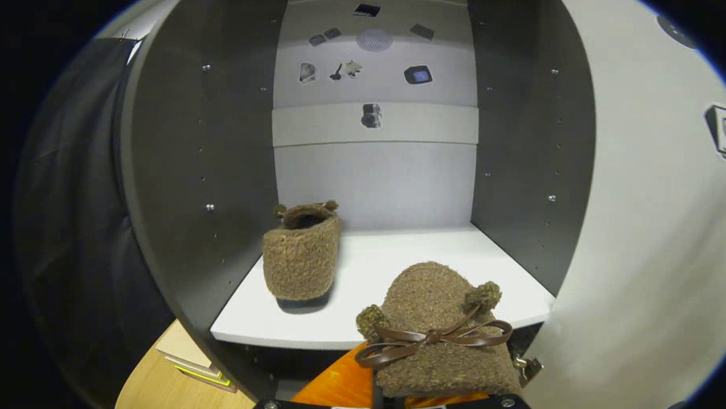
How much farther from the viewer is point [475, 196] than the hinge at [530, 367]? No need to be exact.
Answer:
243 mm.
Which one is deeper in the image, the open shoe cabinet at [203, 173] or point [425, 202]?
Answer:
Point [425, 202].
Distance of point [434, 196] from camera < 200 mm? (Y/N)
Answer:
N.
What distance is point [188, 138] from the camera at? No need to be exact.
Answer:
184 mm.
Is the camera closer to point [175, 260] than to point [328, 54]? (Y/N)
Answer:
Y.
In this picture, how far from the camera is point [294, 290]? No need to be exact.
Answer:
195 mm.
